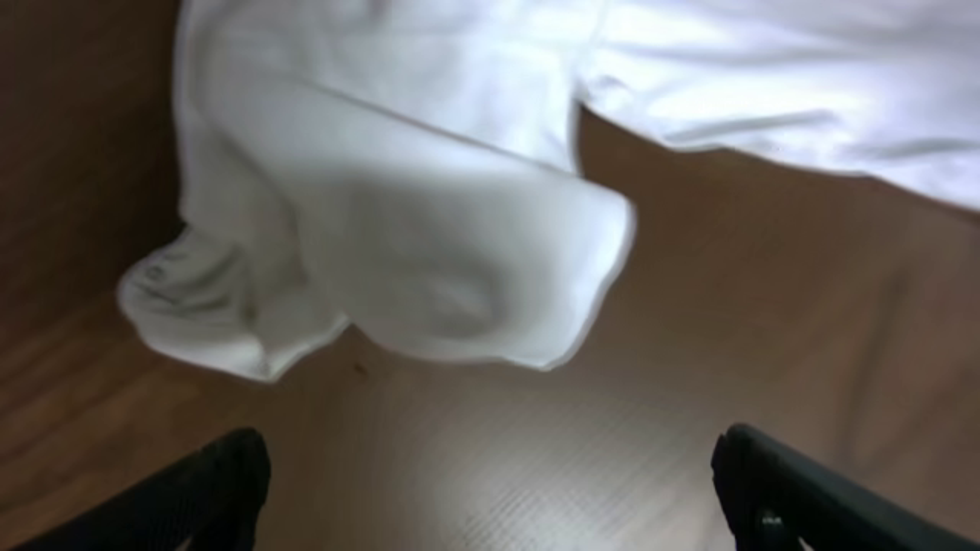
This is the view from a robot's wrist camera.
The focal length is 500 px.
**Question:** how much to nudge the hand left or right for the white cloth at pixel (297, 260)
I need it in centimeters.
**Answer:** Laterally, the white cloth lies away from the gripper tips by 7.7 centimeters left.

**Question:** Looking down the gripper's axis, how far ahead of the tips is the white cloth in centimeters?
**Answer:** The forward distance from the fingertips along the approach axis to the white cloth is 10.7 centimeters.

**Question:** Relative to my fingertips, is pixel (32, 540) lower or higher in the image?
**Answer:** In the image, pixel (32, 540) appears lower than the fingertips.

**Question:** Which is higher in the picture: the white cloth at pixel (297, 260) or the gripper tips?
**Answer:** In the picture, the white cloth at pixel (297, 260) appears higher than the gripper tips.

